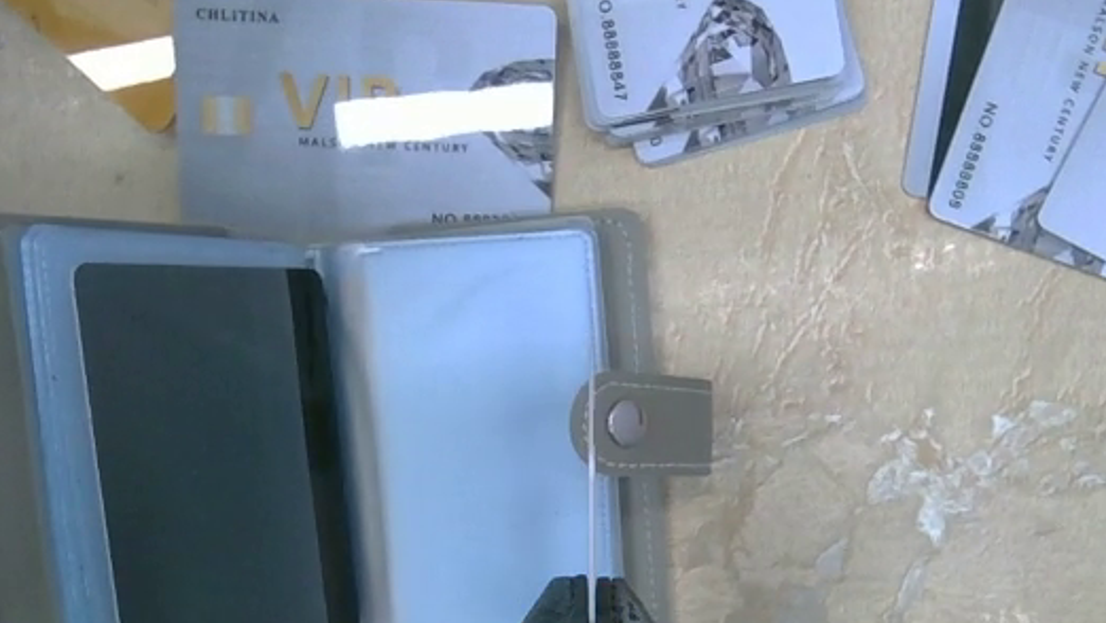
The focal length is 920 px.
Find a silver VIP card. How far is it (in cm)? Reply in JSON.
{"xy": [367, 104], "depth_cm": 21.0}
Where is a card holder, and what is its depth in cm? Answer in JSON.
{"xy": [130, 549], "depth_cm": 16.8}
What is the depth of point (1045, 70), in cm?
20.7
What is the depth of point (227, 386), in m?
0.187
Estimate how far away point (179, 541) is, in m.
0.177
